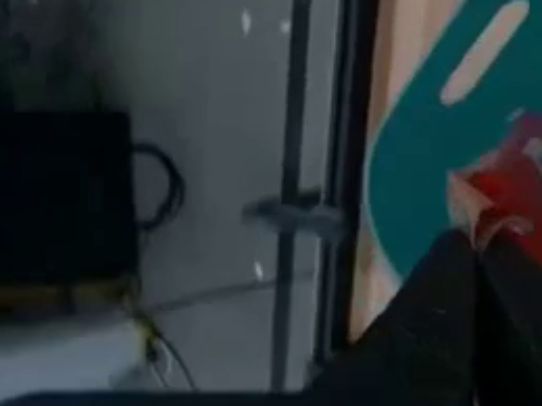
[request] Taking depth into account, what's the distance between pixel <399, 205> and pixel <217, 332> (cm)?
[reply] 191.0 centimeters
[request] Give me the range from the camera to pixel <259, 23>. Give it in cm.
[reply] 181.6 centimeters
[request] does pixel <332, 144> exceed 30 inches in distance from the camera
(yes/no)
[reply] no
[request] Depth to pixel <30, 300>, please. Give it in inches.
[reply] 92.0 inches
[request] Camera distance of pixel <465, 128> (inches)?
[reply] 12.4 inches
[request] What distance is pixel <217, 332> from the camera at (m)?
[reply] 2.177 meters
